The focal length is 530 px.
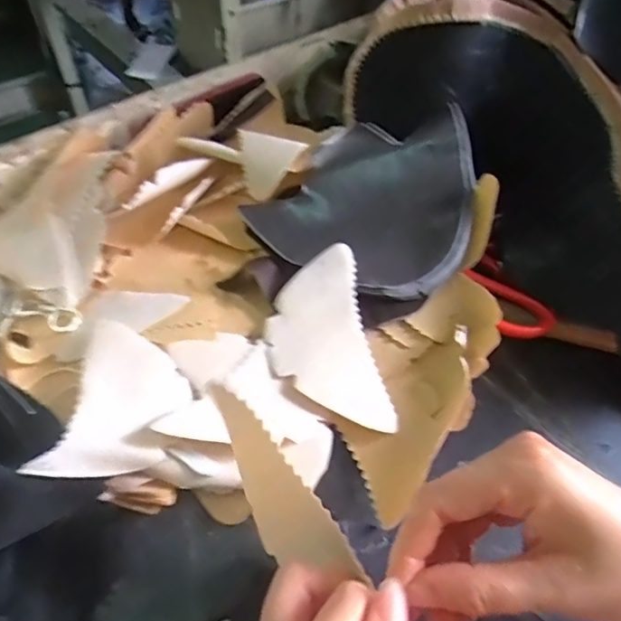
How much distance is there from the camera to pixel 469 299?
395 millimetres

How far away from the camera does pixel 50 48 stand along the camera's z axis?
1.39 m

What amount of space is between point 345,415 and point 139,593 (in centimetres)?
16.2

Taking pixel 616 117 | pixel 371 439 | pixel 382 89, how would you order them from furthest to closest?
pixel 382 89
pixel 616 117
pixel 371 439

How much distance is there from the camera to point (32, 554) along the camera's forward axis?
0.30m

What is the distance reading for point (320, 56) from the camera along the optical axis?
0.56 metres

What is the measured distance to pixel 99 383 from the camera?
1.147ft

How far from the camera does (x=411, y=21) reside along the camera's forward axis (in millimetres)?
418

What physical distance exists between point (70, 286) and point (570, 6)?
1.510 feet

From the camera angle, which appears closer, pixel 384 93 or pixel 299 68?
pixel 384 93

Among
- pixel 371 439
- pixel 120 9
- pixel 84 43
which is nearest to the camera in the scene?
pixel 371 439

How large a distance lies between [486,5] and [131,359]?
38.7 centimetres

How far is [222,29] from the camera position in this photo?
139.8 cm

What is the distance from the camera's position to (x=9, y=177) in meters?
0.45

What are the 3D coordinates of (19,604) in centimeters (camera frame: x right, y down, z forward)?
(-15.4, 15.6, 28.3)

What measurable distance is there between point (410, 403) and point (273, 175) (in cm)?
23.0

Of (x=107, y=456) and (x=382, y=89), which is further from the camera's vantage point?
(x=382, y=89)

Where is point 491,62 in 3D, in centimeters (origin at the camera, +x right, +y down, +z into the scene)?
(14.9, -20.4, 43.1)

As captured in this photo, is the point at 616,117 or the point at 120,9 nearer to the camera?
the point at 616,117

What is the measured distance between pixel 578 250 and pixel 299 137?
259mm

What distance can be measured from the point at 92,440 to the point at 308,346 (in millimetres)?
153

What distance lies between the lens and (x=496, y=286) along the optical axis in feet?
1.38

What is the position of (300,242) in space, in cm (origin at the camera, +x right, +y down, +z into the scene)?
(-0.8, -5.7, 44.0)
